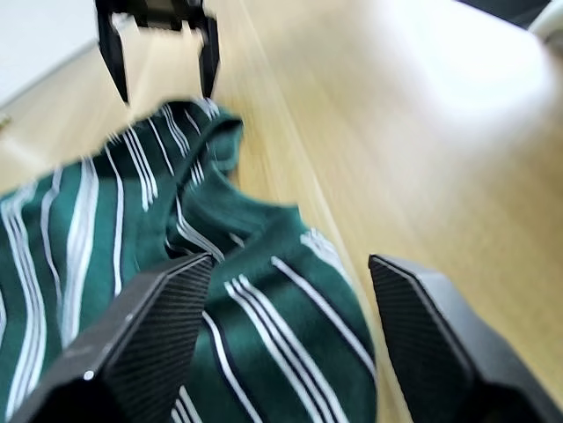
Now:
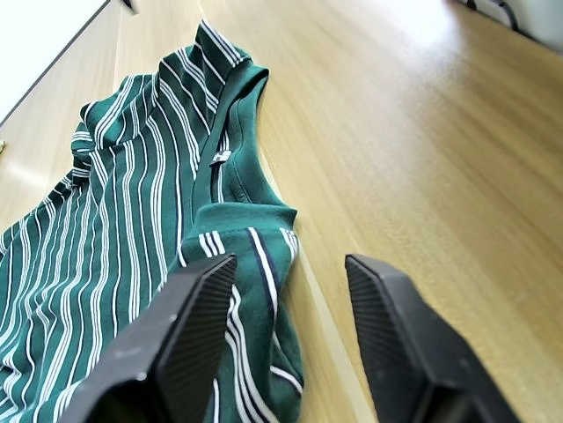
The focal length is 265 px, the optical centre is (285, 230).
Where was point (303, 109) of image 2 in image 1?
[357, 161]
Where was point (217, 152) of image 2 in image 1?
moved
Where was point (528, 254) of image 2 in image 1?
out of view
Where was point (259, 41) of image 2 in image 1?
[310, 80]
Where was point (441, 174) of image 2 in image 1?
[543, 282]
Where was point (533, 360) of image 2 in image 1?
out of view
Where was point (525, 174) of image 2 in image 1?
out of view
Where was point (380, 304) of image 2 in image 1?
on the gripper
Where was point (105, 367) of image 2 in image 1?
on the gripper
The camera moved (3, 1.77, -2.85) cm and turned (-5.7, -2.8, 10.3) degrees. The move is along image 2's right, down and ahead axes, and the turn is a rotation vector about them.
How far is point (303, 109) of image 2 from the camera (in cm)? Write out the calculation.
In image 1: (357, 161)
Lens distortion: small
With the camera's turn undone = (357, 161) rotated by (5.7, 2.8, -10.3) degrees = (357, 117)
Parallax in x = 357 - 303 = 54 px
Pixels from centre = 357 - 285 = 72 px
Depth = (focal length * move right - pixels from centre * move ahead) / parallax = (265 * 3 - 72 * (-2.85)) / 54 = (795 - (-205.2)) / 54 = 1000.2 / 54 = 18.5 cm
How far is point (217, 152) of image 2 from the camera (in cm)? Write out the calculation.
In image 1: it moved, so can't triangulate
Estimated depth: about 20.1 cm
